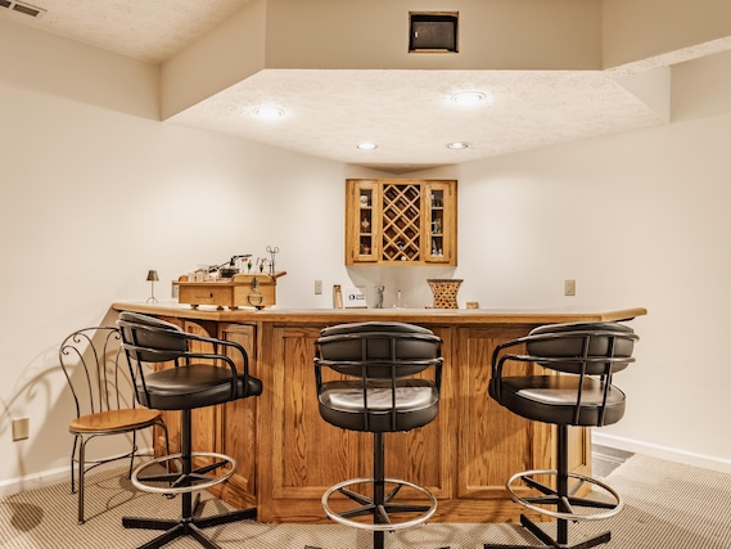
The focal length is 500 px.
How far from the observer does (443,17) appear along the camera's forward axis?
2.56 metres

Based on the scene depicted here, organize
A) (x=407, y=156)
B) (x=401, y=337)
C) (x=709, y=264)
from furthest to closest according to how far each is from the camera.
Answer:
(x=407, y=156), (x=709, y=264), (x=401, y=337)

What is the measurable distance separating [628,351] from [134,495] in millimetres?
2659

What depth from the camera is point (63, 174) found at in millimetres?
3050

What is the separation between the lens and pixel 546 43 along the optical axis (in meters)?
2.54

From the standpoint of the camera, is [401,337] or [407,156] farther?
[407,156]

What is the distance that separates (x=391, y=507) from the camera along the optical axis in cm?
207

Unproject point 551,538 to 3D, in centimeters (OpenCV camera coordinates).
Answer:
(85, 120, 228)

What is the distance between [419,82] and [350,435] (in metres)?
1.90

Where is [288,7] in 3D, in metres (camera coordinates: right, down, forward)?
(-0.39, -1.37, 2.56)

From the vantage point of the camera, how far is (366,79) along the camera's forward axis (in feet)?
8.88

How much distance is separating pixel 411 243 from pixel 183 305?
2458 millimetres

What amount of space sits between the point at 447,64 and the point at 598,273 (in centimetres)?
218

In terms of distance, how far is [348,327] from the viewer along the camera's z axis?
1.83 meters

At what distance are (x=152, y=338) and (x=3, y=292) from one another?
1338 mm

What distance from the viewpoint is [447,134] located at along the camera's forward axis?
12.4 ft

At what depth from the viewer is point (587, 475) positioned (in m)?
2.75

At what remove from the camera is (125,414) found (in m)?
2.73

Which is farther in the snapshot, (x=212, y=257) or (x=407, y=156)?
(x=407, y=156)

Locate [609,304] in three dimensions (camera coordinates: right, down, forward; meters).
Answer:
(1.85, 0.22, 3.80)

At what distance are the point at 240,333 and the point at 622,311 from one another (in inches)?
77.1

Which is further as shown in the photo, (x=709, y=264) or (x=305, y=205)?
(x=305, y=205)

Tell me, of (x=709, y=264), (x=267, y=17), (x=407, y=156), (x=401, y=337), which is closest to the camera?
(x=401, y=337)
